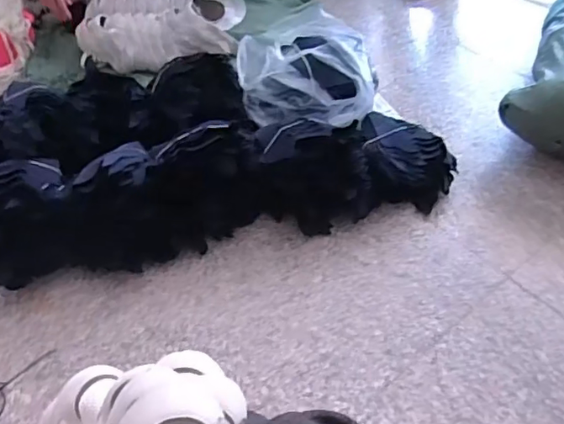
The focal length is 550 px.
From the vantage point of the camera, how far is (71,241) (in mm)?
1118

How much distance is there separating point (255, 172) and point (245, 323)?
0.295 metres

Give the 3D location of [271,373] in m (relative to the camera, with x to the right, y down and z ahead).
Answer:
(-0.018, 0.291, 0.990)

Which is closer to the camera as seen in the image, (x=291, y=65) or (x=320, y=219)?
(x=320, y=219)

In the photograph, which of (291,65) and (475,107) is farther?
(475,107)

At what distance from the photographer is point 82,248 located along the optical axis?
3.699ft

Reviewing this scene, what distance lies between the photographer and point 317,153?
110.5cm

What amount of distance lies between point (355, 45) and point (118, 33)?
0.698m

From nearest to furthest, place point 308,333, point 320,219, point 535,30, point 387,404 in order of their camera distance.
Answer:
point 387,404 → point 308,333 → point 320,219 → point 535,30

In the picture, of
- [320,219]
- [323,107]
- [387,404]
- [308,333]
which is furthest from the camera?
[323,107]

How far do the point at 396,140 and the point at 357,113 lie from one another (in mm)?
123

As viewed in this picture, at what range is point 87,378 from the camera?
1.775ft

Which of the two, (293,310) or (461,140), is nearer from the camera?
(293,310)

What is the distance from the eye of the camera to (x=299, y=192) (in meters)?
1.143

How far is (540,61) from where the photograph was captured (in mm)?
1322

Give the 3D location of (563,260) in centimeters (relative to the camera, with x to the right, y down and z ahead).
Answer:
(58.4, 10.0, 113.8)

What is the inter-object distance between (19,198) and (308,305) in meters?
0.593

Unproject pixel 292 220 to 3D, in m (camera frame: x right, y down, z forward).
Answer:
(0.023, 0.020, 1.227)

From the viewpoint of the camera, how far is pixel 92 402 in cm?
52.3

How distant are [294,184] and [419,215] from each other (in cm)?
31.4

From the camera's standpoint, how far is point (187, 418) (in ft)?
1.312

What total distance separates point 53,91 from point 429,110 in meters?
0.959

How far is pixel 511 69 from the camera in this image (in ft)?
5.538
